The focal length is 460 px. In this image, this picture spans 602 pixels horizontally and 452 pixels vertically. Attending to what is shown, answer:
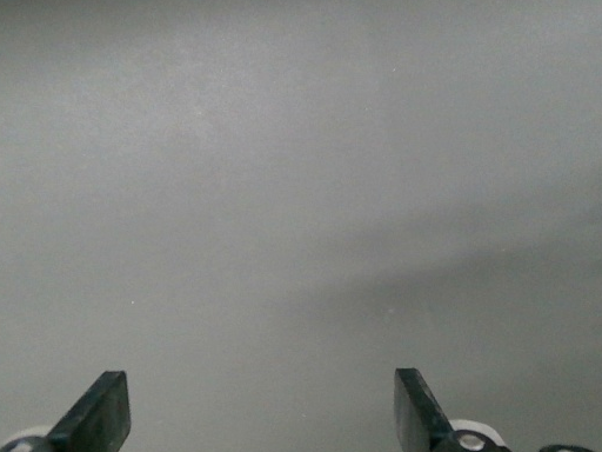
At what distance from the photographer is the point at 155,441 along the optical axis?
608 millimetres

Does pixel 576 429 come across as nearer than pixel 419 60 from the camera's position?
No

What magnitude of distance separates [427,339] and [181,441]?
35.6 cm

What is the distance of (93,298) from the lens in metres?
0.572

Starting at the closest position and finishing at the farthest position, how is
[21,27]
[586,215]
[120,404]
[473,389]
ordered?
[120,404], [21,27], [586,215], [473,389]

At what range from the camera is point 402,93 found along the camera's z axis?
0.531m

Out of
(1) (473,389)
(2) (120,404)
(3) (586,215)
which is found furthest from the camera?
(1) (473,389)

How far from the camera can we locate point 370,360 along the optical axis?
0.589 meters

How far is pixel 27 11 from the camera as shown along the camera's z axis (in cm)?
51.1

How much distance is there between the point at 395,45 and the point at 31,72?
424 millimetres

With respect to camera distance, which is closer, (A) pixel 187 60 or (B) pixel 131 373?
(A) pixel 187 60

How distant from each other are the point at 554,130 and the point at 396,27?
0.222 metres

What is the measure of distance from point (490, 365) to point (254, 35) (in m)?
0.502

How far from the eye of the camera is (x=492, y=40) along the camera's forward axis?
0.522m

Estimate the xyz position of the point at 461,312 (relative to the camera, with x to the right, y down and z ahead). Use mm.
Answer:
(203, 109, 579)

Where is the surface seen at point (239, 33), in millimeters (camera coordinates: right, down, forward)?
(-71, -219, 517)

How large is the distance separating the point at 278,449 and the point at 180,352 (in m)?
0.188

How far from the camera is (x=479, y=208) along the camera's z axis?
556 millimetres

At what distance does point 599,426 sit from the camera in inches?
23.84

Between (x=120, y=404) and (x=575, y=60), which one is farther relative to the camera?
(x=575, y=60)

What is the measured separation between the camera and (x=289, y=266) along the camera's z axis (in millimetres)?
567

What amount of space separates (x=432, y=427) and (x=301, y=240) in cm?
44.8

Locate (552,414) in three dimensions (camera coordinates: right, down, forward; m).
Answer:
(0.331, 0.249, 0.603)
